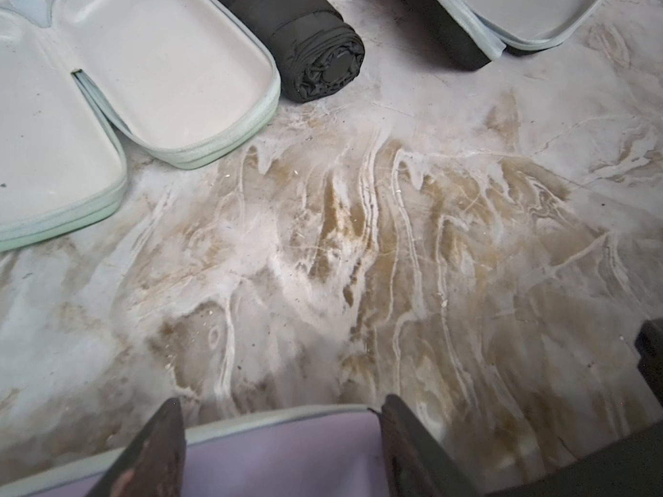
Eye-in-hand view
Query: Starting at the mint green clamshell sleeve seen at column 54, row 95 and applying the offset to the black folded fabric umbrella seen at column 279, row 24 twice, on which side of the black folded fabric umbrella seen at column 279, row 24 do you land, right or left?
Result: right
Query: If the image's left-right axis were kept as is, which side of the mint green clamshell sleeve seen at column 54, row 95 would the black folded fabric umbrella seen at column 279, row 24 be on: right or left?
Result: right
